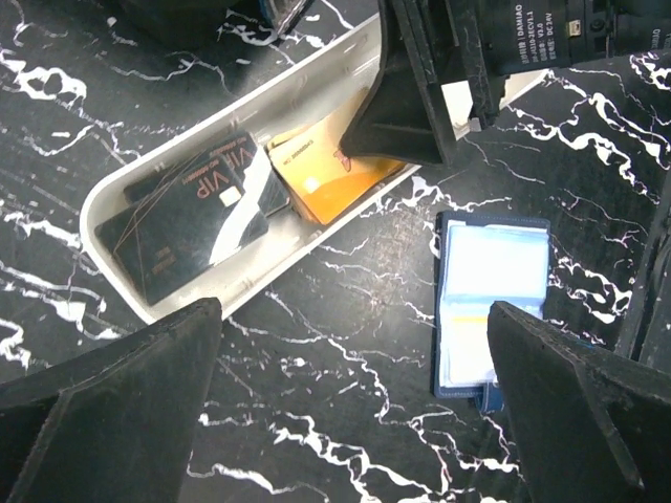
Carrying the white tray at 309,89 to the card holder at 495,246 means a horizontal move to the right in the frame.
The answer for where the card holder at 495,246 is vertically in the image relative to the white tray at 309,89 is down.
